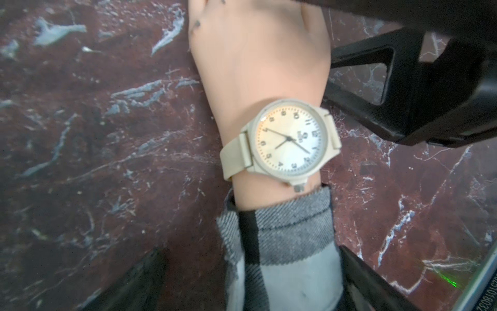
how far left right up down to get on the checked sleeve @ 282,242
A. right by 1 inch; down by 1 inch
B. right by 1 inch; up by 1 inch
B
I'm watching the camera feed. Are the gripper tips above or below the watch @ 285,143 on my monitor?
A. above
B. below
B
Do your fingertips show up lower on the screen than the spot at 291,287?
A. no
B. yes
A
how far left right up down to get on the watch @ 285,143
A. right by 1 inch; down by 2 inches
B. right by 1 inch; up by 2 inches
B
